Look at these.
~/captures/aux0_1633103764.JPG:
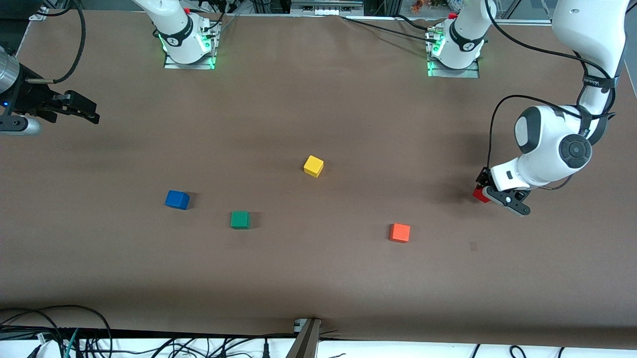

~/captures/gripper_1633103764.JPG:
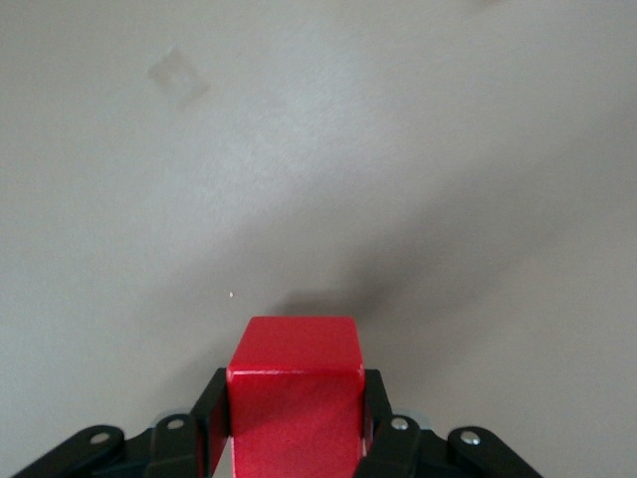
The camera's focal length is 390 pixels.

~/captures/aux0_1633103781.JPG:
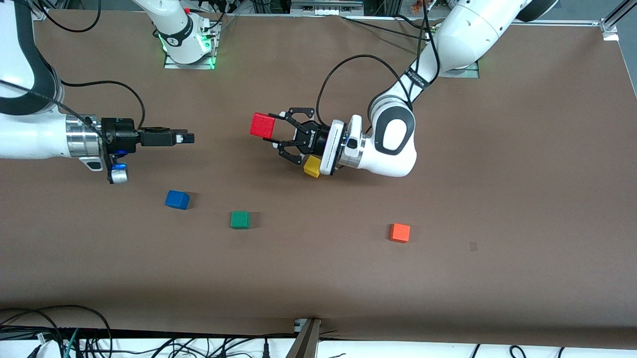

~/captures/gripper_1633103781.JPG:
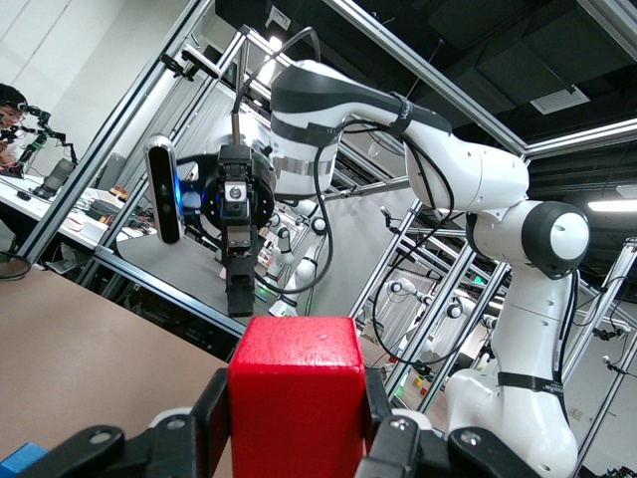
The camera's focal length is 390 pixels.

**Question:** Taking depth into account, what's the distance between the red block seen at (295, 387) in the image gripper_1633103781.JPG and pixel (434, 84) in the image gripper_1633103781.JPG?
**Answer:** Approximately 55 inches.

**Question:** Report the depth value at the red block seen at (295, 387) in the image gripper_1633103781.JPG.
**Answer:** Approximately 6 inches.

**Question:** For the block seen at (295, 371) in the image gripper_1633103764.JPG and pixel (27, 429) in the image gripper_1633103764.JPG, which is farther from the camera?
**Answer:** Pixel (27, 429) in the image gripper_1633103764.JPG.

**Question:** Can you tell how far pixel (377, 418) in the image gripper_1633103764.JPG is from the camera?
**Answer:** Approximately 5 inches.

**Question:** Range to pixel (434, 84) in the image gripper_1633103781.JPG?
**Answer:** Approximately 53 inches.

